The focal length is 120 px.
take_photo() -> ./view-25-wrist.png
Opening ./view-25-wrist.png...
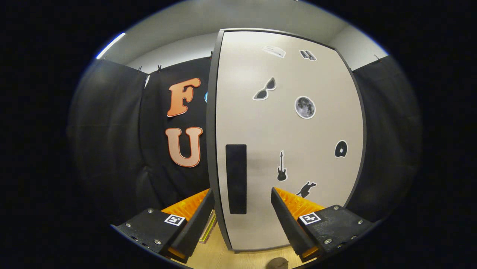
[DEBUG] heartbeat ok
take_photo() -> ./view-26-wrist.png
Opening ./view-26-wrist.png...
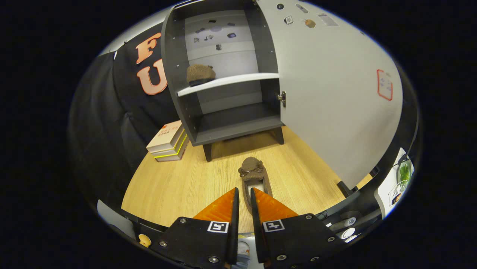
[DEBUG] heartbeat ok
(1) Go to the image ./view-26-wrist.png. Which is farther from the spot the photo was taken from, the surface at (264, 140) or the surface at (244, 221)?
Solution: The surface at (264, 140) is more distant.
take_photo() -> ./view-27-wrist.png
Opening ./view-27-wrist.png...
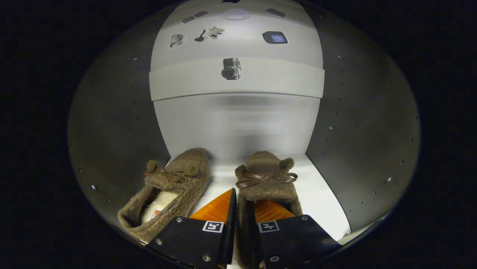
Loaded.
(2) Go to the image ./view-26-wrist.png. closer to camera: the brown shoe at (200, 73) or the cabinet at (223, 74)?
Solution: The brown shoe is closer to the camera.
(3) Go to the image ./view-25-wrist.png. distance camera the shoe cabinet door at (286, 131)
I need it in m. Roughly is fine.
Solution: The shoe cabinet door at (286, 131) sits about 0.20 metres away.
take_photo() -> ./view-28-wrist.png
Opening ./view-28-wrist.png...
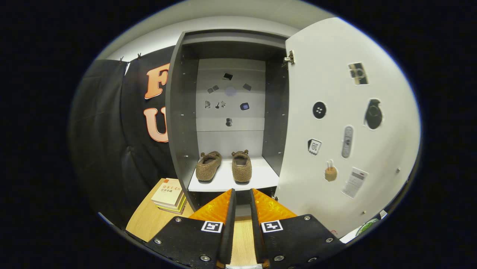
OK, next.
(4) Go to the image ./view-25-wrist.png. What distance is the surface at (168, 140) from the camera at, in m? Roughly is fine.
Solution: Somewhere near 0.80 metres.
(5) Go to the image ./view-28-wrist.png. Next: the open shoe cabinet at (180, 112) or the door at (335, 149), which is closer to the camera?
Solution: The door.
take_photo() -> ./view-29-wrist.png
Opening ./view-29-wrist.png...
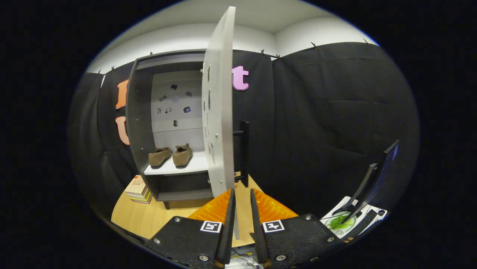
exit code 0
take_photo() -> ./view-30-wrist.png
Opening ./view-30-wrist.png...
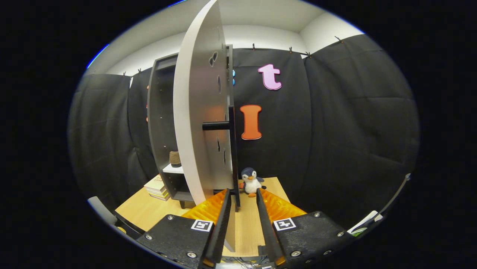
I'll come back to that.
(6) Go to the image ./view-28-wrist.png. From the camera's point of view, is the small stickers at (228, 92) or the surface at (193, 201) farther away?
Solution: The small stickers at (228, 92) is further away.
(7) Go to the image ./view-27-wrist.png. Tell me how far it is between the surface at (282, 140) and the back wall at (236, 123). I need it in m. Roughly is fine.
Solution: approx 0.11 metres
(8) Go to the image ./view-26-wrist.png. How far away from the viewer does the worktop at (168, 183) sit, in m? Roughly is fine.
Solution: Roughly 0.38 metres.
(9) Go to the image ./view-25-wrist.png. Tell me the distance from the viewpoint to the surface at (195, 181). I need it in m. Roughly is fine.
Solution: About 0.79 metres from the camera.
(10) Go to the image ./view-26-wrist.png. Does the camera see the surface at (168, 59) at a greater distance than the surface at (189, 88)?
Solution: no
